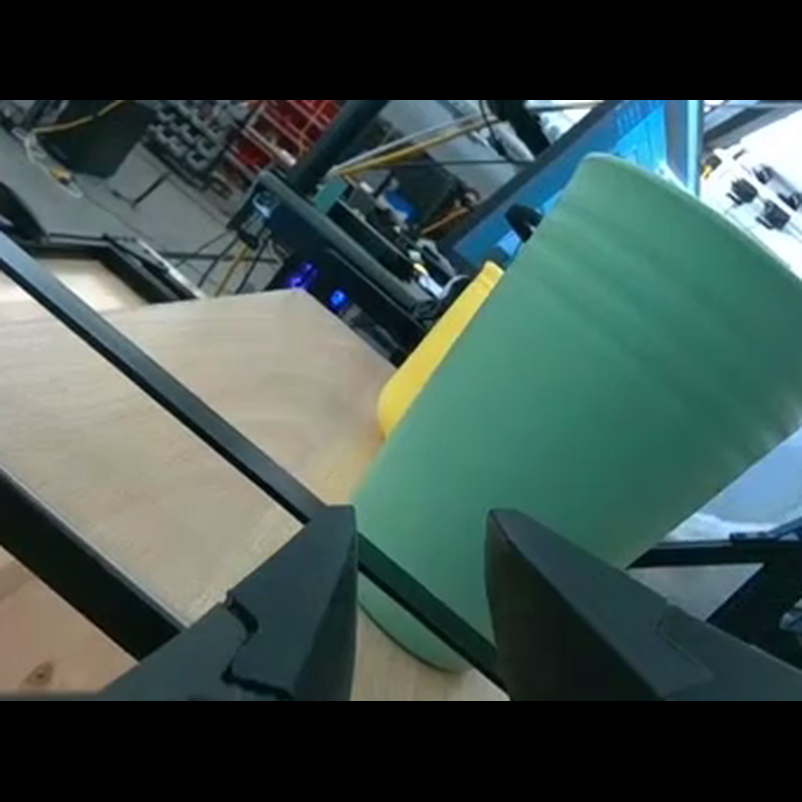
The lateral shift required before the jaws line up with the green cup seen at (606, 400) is 4.6 centimeters right.
